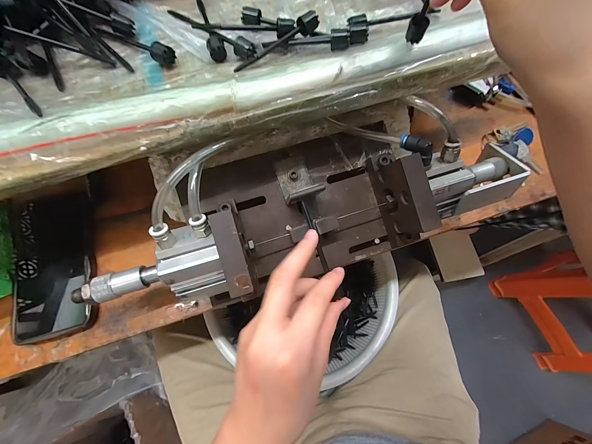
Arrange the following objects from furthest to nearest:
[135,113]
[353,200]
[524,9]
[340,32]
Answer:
[353,200], [340,32], [135,113], [524,9]

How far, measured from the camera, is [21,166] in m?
0.187

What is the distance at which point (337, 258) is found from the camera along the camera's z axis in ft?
0.941

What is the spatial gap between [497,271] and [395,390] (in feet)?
2.928

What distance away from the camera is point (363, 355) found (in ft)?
1.439

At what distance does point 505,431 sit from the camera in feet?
2.777

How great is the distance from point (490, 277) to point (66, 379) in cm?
136.6

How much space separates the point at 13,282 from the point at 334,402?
0.446 meters

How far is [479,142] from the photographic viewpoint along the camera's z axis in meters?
0.370

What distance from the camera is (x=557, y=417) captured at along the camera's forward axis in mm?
855

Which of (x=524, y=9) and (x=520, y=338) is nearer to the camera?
(x=524, y=9)

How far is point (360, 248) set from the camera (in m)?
0.293

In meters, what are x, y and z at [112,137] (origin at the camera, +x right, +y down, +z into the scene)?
(-0.138, -0.064, 0.191)

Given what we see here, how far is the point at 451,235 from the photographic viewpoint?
2.911ft

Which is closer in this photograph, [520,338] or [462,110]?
[462,110]

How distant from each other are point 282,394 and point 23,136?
0.251 m

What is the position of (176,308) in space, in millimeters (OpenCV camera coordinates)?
(-133, 97, 284)

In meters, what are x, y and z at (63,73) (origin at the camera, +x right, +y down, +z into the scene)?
(-0.199, -0.127, 0.217)

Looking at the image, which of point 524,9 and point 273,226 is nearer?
point 524,9

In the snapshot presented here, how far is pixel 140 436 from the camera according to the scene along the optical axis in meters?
0.454

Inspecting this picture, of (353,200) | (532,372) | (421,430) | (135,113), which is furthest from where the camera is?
(532,372)

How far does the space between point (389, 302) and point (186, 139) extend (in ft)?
1.411

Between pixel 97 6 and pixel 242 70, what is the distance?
145mm
